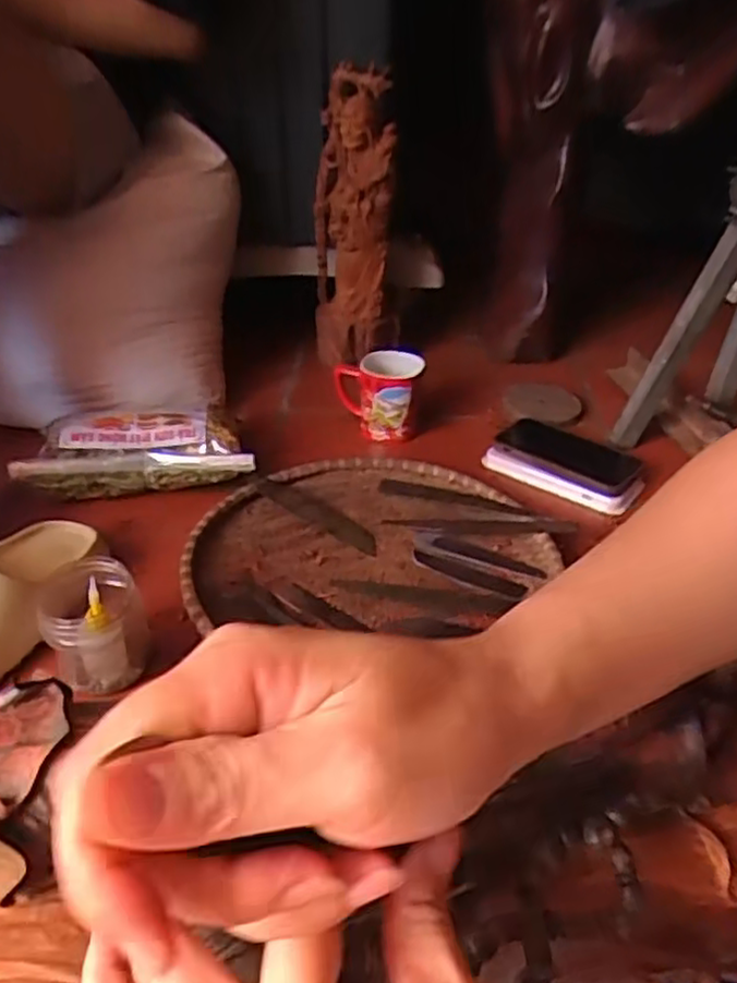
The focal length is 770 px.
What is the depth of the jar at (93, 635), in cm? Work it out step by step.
Edge pixels: (93, 556), (93, 696)
True span ≈ 11.0 cm
Span in the image = 696 - 556 = 140 px
Distance = focal length × true span / span in the image = 770 × 11.0 / 140 = 60.5 cm
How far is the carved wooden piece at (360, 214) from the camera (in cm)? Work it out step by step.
Edge pixels: (366, 67), (338, 365)
True span ≈ 39.5 cm
Span in the image = √((366 - 338)² + (365 - 67)²) = 299 px
Distance = focal length × true span / span in the image = 770 × 39.5 / 299 = 101.7 cm
